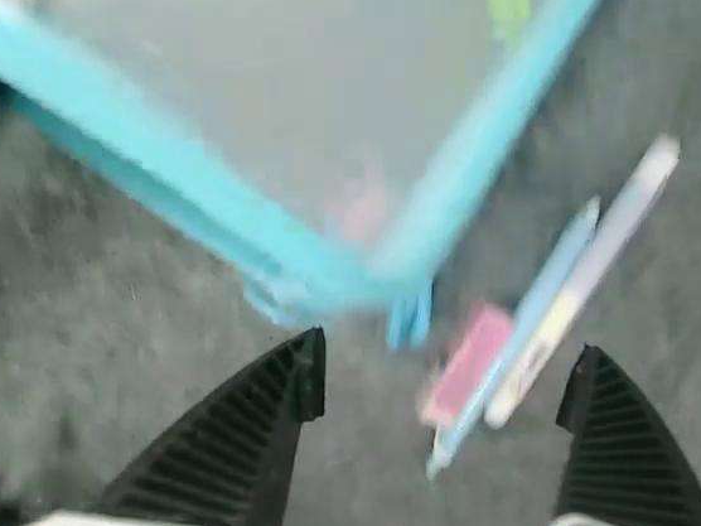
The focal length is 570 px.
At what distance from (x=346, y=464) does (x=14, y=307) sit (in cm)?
16.2

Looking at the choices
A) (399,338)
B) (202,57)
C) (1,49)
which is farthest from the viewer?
(399,338)

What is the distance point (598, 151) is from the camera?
23.5cm

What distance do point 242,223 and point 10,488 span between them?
0.22 m

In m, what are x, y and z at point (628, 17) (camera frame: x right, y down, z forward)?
(0.111, -0.098, 0.223)

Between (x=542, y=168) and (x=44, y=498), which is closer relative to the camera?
(x=542, y=168)

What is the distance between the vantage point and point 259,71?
0.22 metres

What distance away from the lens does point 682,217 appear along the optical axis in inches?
9.53

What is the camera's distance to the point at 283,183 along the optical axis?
0.760 feet

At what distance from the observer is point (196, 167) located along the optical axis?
14.1 centimetres

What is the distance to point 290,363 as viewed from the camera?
0.391 feet

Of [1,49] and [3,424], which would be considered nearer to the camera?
[1,49]

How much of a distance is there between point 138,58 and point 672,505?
0.708 ft

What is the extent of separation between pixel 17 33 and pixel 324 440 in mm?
204

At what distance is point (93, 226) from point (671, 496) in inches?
8.85

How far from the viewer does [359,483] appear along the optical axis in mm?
275

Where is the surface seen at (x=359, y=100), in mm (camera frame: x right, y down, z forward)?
(4, -65, 227)

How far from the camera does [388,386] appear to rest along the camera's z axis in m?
0.26

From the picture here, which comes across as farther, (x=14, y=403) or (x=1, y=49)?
(x=14, y=403)

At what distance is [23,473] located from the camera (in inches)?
10.69

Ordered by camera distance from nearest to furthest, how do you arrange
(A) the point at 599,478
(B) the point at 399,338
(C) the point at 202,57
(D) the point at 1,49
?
(A) the point at 599,478 → (D) the point at 1,49 → (C) the point at 202,57 → (B) the point at 399,338

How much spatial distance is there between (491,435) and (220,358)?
0.13 metres

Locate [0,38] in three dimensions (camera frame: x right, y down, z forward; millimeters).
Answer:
(-77, -49, 128)
